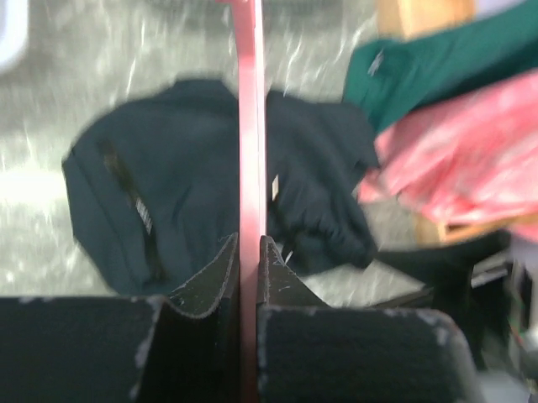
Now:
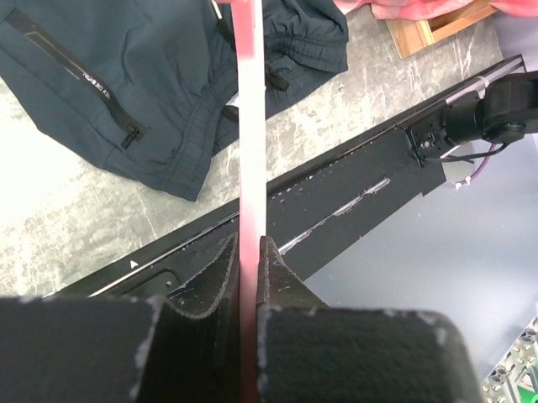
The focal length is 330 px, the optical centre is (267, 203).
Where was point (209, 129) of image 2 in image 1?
hidden
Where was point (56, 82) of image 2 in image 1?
[110, 205]
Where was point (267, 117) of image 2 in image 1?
hidden
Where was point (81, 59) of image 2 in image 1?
[140, 192]
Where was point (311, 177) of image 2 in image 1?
hidden
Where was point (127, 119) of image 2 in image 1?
[158, 260]
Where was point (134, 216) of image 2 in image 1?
hidden
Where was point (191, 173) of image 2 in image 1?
hidden
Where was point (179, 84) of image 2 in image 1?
[216, 242]
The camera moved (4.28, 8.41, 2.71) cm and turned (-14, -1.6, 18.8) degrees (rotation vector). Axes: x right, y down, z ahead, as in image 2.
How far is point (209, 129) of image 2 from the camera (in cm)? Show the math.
In image 1: hidden, so can't triangulate
Estimated depth ≈ 35.0 cm
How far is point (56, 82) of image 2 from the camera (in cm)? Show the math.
In image 1: (110, 205)
Lens distortion: small
Without the rotation = (110, 205) rotated by (14, 1.6, -18.8) degrees = (115, 175)
Parallax in y = 175 - 82 = 93 px
Pixels from centre = 175 - 203 = -28 px
Depth = (focal length * move down - pixels from centre * move ahead) / parallax = (330 * 8.41 - (-28) * 2.71) / 93 = (2775.3 - (-75.88)) / 93 = 2851.18 / 93 = 30.7 cm
